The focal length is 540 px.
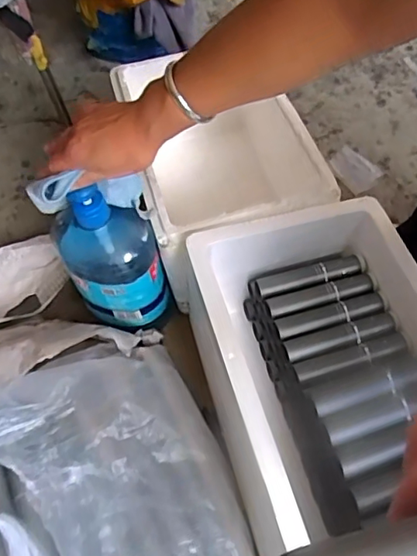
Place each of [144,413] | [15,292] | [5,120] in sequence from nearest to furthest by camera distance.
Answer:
[144,413]
[15,292]
[5,120]

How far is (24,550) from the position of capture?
1.787 feet

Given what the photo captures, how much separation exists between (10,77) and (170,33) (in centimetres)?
30.1

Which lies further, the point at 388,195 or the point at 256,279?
the point at 388,195

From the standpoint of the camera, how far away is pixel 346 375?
54.3 cm

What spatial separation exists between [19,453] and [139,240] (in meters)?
0.239

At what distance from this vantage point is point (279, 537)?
0.649 m

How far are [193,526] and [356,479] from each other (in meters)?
0.150

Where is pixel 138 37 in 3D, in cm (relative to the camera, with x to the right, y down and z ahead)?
(-12.6, -43.1, 93.0)

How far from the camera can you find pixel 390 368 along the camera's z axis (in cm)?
53.3

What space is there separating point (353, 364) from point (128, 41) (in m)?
0.740

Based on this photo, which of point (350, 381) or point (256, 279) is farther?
point (256, 279)

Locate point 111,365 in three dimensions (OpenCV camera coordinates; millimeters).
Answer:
(-105, 93, 623)

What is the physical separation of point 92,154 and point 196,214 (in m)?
0.358

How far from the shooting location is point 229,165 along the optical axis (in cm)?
80.6

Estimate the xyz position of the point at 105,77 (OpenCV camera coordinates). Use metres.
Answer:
(-0.191, -0.377, 0.984)

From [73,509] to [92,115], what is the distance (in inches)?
14.51

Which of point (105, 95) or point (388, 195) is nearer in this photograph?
point (388, 195)

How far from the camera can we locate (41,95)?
3.192 feet

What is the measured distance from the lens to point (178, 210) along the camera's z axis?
0.826 m

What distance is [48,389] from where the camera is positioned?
0.608 meters

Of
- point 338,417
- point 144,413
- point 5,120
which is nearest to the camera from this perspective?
point 338,417

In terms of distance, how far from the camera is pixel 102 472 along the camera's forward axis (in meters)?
0.550
